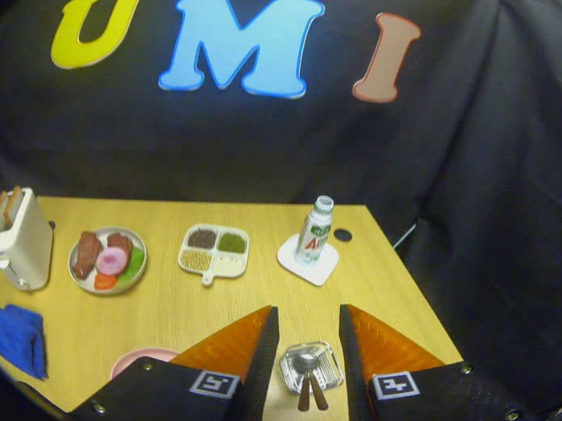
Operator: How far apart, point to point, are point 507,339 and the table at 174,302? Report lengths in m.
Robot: 0.968
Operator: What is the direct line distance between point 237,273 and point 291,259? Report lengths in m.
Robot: 0.148
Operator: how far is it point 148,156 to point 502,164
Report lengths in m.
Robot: 1.027
